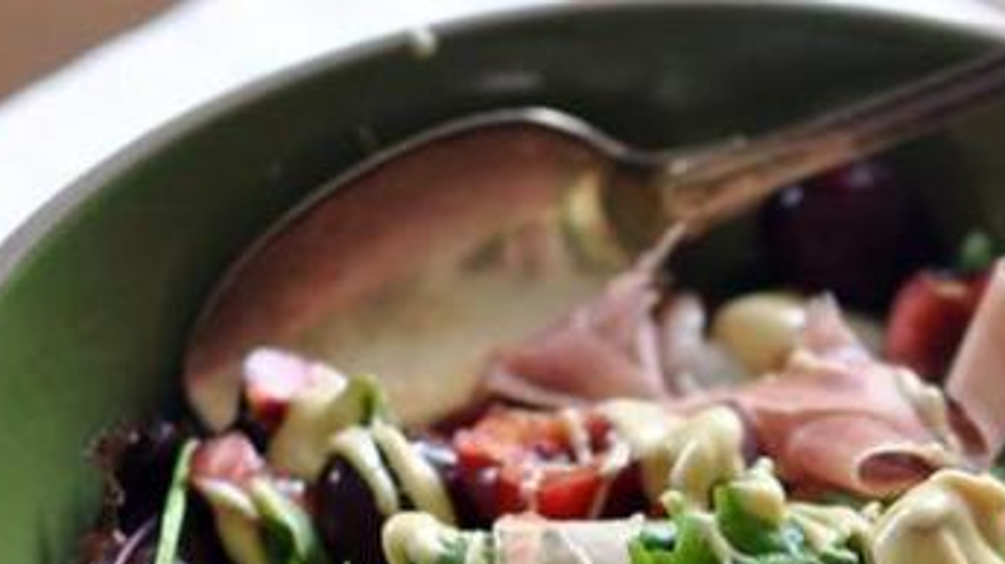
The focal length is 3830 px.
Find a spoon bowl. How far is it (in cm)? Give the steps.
Location: (430, 261)
Edge pixels: (185, 372), (652, 162)
Span in the image = √((652 − 185)² + (372 − 162)²) = 512 px
True span ≈ 6.5 cm
Depth = focal length × true span / span in the image = 3830 × 6.5 / 512 = 48.6 cm
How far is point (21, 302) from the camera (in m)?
0.449
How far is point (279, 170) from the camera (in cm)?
48.4
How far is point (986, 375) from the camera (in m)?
0.467
